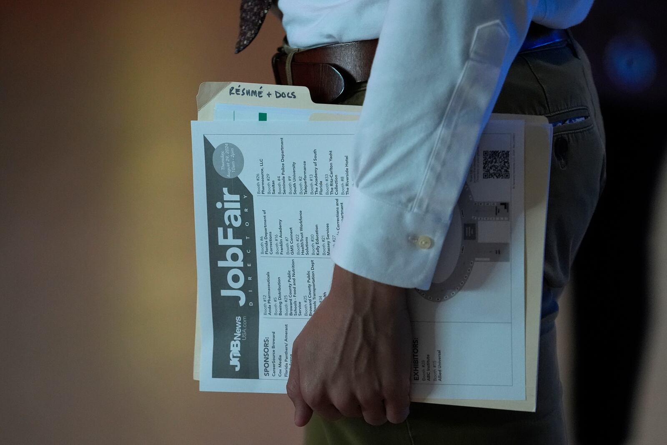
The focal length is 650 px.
Measure the straight-line distance from the shirt cuff seen at (x=389, y=243) to the brown leather belt seen at (x=357, y=63).

About 165 mm.

Which would the camera see as farther away: the stack of paper or the shirt cuff?

The stack of paper is the farther one.

Give the depth of the surface at (x=370, y=278) relative to the camera.

It's 483 mm away.

is the brown leather belt closer than 320 mm to the camera

No

In this picture, how far from the camera is the surface at (x=232, y=131)?

It's about 577 mm away.

What's the camera's distance to the surface at (x=505, y=297)?

The camera is 535 mm from the surface at (x=505, y=297).

